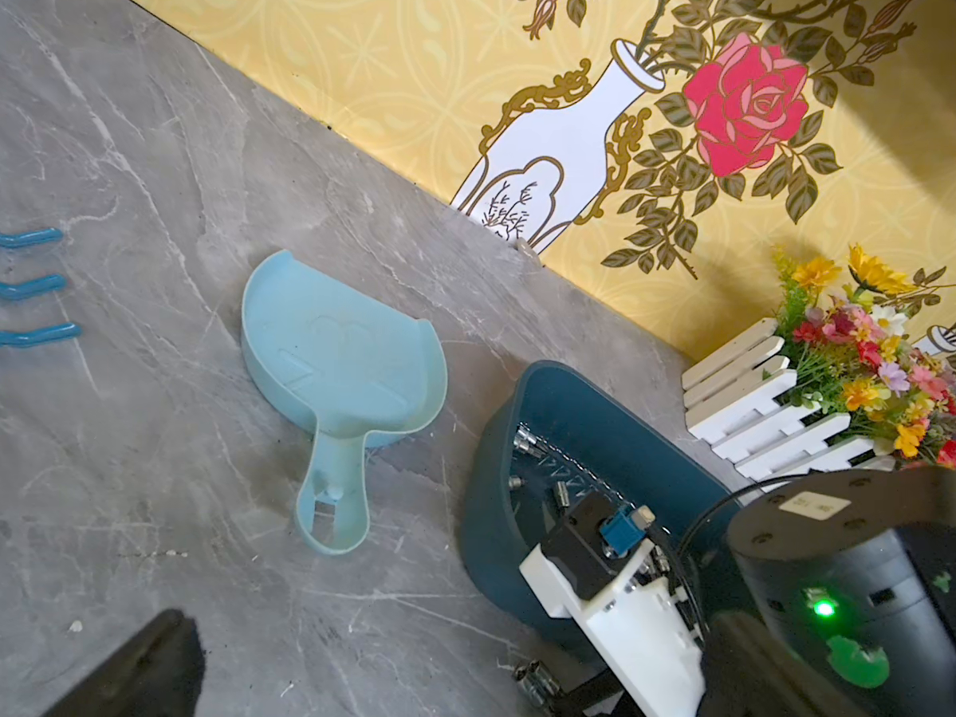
Tell the distance of the fingers tips to the dark teal storage box at column 560, row 404.
A. 0.324 m B. 0.224 m
Answer:
A
Project the fingertip-to-light blue dustpan at column 347, row 364 vector onto the approach axis: how long is it?
A. 0.540 m B. 0.124 m C. 0.259 m D. 1.125 m
Answer:
C
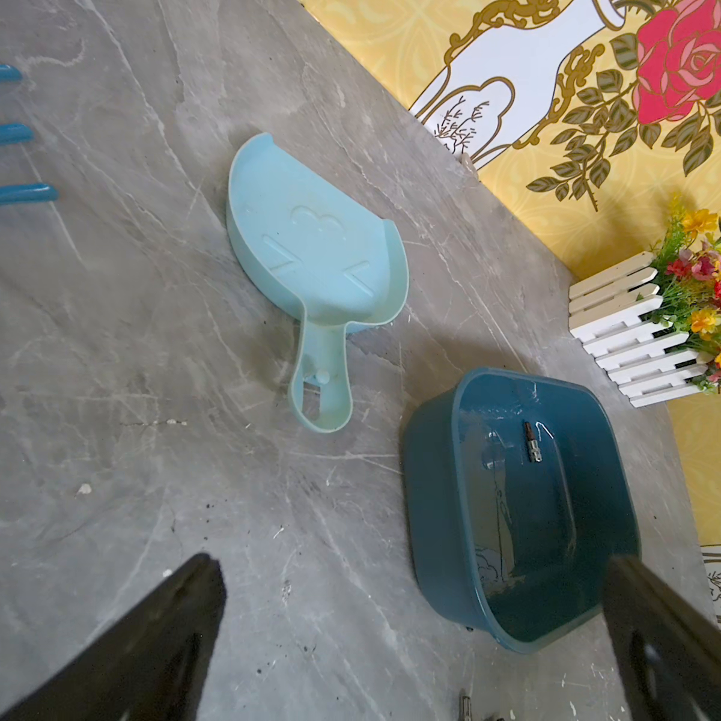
Tell the distance of the fingers tips to the dark teal storage box at column 518, row 527.
A. 0.304 m B. 0.560 m
Answer:
A
Project the fingertip-to-light blue dustpan at column 317, row 249 vector onto the approach axis: how long is it?
A. 0.241 m B. 0.507 m C. 0.349 m
Answer:
A
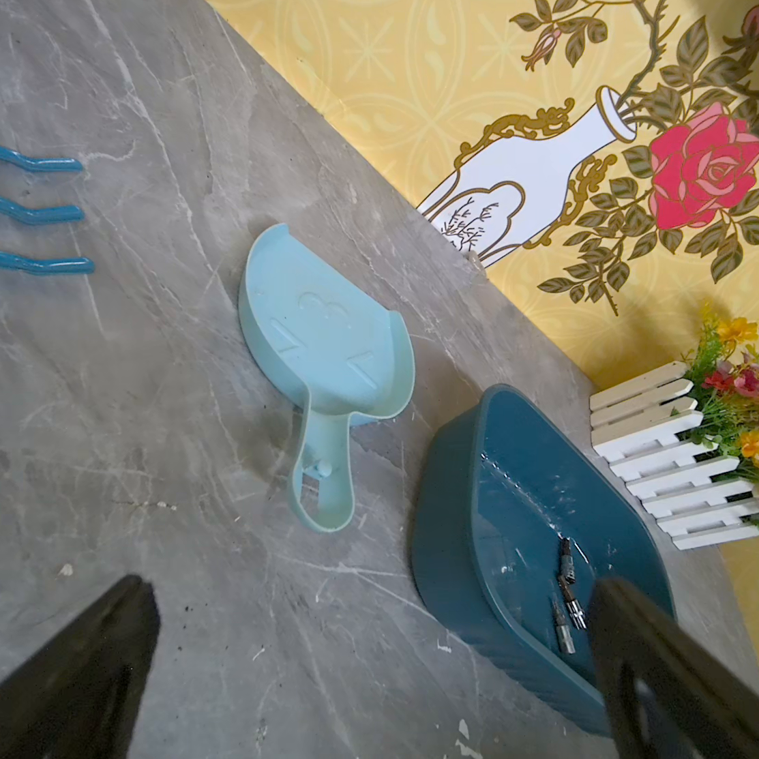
Tell the distance of the fingers tips to the dark teal storage box at column 513, row 490.
A. 0.078 m B. 0.345 m C. 0.164 m D. 0.725 m
Answer:
B
Project the fingertip-to-light blue dustpan at column 327, row 343 vector onto the approach axis: how long is it?
A. 0.408 m B. 0.234 m C. 0.135 m
Answer:
B
